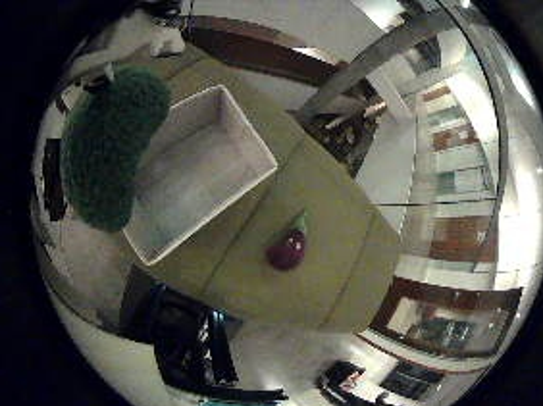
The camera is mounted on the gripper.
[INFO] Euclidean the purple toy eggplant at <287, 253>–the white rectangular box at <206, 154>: 36.9 centimetres
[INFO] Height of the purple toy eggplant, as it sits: 10.1 centimetres
